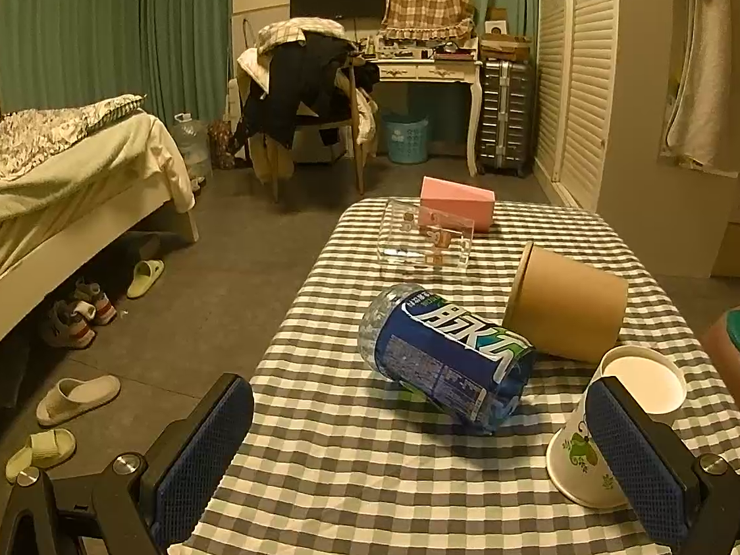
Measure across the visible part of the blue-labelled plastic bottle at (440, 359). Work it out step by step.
True span ≈ 6.1 cm
Edge pixels: (424, 395), (465, 310)
Apparent span = √((465 − 424)² + (395 − 310)²) = 94 px
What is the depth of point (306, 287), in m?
0.402
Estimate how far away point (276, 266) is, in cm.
144.3
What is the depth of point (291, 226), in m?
1.752
